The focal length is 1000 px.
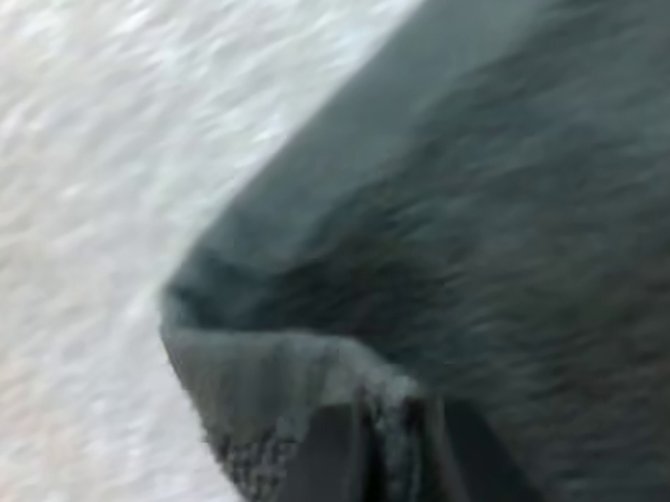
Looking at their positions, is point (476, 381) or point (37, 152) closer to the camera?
point (476, 381)

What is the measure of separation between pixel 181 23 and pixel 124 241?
44mm

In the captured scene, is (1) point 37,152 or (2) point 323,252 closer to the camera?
(2) point 323,252

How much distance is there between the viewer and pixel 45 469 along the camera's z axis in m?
0.215

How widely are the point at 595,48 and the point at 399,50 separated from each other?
1.27 inches

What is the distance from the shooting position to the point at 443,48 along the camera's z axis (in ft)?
0.437

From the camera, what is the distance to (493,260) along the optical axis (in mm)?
133

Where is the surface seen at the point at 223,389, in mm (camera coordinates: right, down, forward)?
(-16, 20, 144)

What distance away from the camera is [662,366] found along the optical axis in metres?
0.124

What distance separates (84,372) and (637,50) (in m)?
0.131

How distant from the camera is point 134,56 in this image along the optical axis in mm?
189

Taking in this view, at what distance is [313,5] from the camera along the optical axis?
0.168 m

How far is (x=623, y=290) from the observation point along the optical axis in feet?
0.410

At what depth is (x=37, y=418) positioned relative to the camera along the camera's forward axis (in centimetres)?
21.4

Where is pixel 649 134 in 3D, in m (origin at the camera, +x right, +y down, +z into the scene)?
(0.038, -0.014, 0.121)

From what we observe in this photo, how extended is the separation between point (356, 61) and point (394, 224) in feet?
0.109

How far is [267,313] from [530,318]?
1.57 inches

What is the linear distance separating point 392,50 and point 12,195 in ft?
0.327

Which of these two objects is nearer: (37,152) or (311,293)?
(311,293)

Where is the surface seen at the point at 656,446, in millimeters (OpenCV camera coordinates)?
(40, 24, 125)

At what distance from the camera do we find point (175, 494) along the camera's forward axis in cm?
19.6
